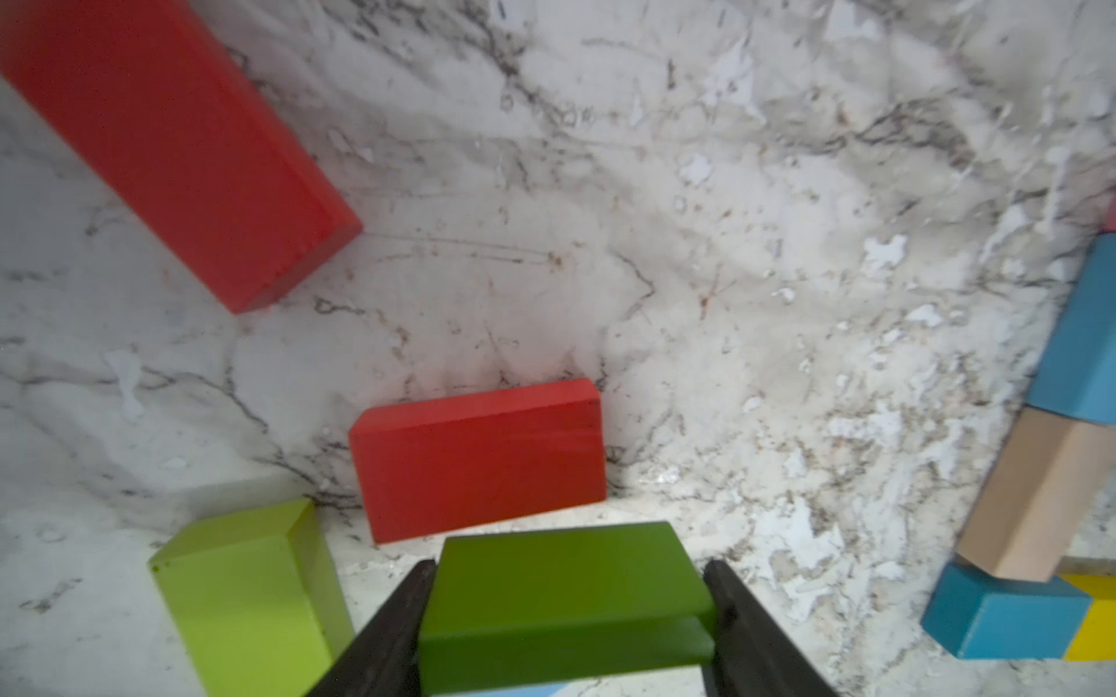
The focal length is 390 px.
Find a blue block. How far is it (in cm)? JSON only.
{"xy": [990, 618], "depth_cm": 15.0}
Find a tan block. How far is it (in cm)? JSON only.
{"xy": [997, 533], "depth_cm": 14.5}
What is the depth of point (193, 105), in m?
0.072
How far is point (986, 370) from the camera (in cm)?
14.0
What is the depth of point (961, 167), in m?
0.120
